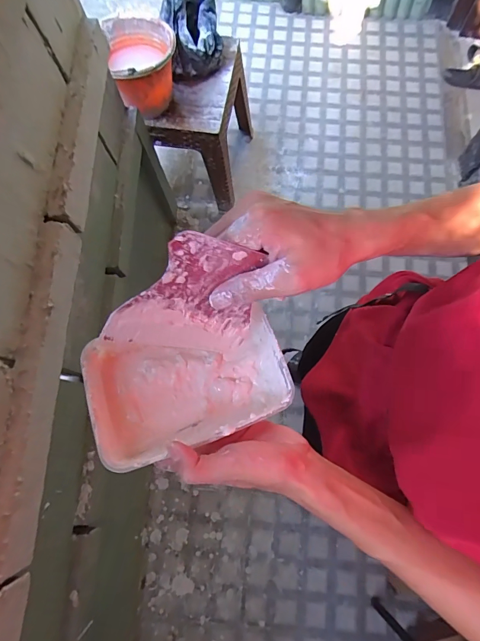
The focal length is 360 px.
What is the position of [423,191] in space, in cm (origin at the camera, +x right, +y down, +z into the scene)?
(84.2, -59.3, 161.6)

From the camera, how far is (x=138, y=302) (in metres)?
0.254

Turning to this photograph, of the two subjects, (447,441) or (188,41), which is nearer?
(447,441)

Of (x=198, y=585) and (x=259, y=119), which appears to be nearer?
(x=198, y=585)

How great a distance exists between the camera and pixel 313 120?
1713 mm

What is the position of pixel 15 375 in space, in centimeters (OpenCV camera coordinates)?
(-37.2, 9.1, 62.9)

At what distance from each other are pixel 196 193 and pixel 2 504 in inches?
52.64

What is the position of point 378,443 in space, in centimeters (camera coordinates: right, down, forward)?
(15.1, 13.3, 38.8)

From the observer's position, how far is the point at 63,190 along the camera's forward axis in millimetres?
709

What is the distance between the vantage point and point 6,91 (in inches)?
21.67

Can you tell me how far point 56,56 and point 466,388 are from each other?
2.936ft

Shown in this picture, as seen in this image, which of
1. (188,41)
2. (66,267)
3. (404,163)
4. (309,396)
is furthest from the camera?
(404,163)

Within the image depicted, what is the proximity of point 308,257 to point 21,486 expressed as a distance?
605 mm

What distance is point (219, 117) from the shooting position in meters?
1.172

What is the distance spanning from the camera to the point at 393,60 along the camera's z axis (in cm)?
177.0

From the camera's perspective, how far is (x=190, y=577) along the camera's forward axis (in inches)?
49.37

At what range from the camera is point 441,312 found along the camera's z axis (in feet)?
0.996

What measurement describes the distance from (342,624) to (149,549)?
0.685 meters

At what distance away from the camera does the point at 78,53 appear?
2.497 ft

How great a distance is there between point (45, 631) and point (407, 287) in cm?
88.5

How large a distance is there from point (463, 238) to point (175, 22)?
119.3 centimetres

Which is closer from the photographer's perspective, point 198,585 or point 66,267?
point 66,267

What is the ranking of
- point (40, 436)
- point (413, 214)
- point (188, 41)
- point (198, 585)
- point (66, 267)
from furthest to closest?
1. point (198, 585)
2. point (188, 41)
3. point (66, 267)
4. point (40, 436)
5. point (413, 214)
